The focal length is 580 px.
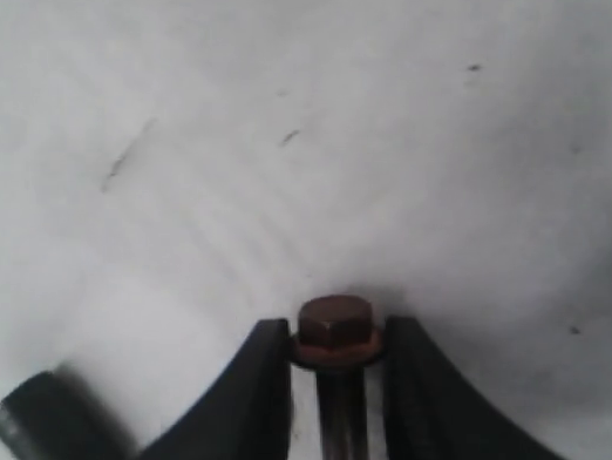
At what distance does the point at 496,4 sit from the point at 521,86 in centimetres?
1.6

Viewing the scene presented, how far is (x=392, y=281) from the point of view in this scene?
126mm

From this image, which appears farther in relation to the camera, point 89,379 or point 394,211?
point 89,379

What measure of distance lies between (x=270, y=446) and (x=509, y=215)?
0.063 metres

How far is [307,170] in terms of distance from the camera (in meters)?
0.127

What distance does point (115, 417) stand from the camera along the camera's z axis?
160 millimetres

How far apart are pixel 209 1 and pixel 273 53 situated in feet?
0.062

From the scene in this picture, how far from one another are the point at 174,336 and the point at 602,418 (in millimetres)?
99

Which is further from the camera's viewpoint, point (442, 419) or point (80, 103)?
point (80, 103)

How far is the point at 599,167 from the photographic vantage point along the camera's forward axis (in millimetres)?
108

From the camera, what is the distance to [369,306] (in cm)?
11.2

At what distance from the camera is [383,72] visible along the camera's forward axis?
0.117m

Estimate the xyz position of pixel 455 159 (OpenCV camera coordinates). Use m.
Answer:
(0.030, -0.014, 0.116)

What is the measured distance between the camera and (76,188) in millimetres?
149

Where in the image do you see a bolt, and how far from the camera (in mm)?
[340, 417], 111 mm

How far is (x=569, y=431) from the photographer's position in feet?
0.397

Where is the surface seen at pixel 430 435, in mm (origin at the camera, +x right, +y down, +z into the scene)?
(16, 27, 77)

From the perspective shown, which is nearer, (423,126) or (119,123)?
(423,126)
